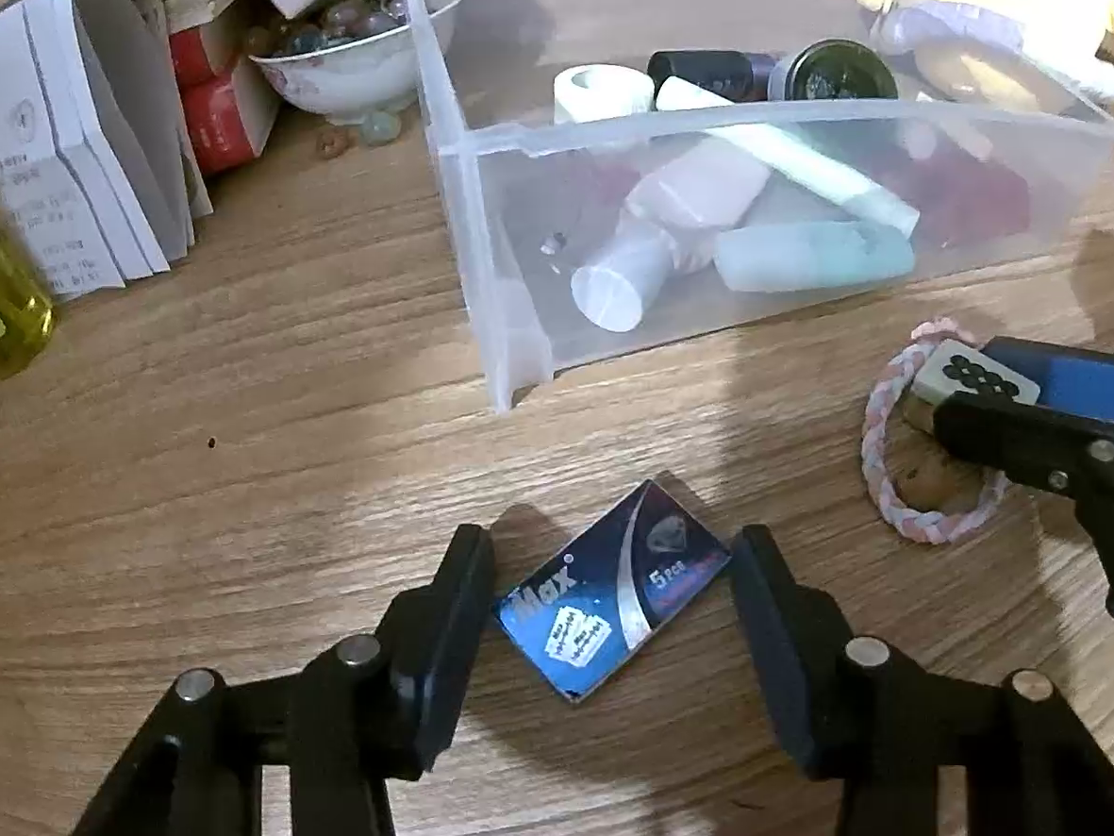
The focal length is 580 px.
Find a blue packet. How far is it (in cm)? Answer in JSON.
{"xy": [643, 560], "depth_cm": 11.9}
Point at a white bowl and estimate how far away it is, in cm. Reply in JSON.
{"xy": [356, 79], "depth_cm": 20.3}
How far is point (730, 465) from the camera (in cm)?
14.3
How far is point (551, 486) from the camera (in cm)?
13.9
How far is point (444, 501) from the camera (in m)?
0.135
